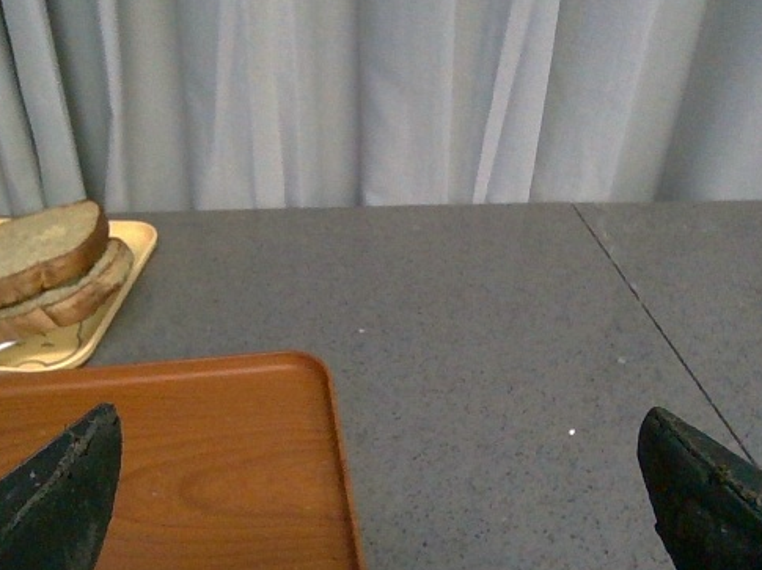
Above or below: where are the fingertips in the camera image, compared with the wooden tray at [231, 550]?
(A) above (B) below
A
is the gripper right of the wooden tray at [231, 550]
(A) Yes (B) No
A
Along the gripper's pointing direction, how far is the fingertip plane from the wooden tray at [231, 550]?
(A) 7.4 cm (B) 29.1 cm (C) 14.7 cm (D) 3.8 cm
C
